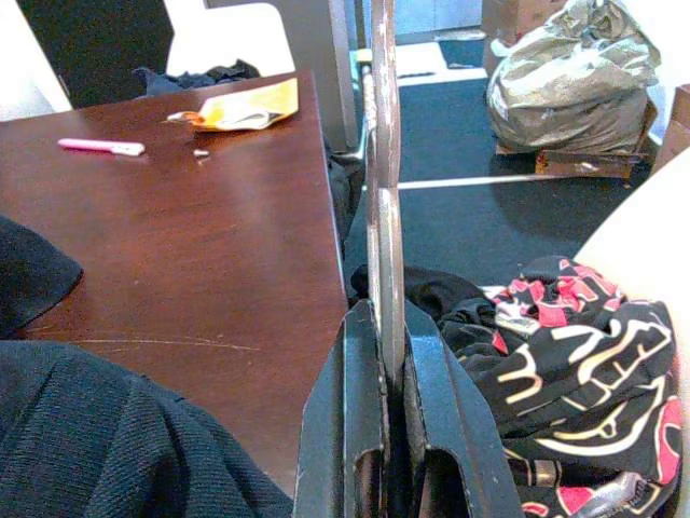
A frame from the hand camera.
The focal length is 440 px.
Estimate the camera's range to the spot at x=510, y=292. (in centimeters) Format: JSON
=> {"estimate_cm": 42.9}
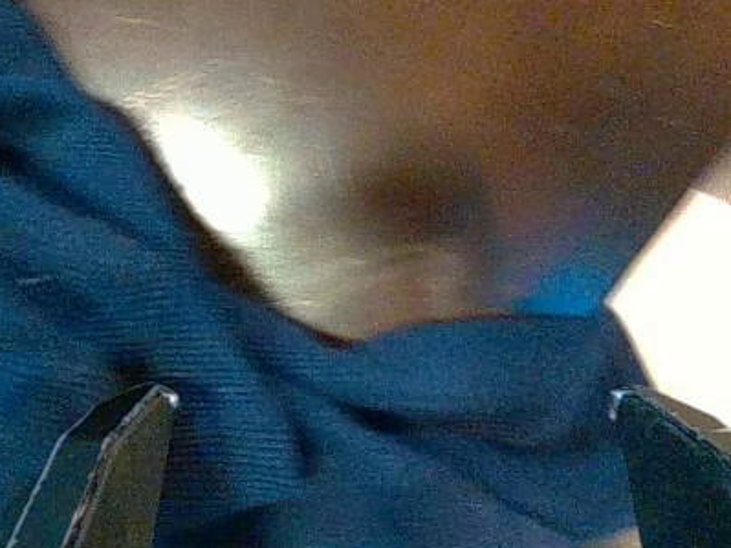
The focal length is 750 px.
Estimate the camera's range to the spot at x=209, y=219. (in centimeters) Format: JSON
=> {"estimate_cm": 12.8}
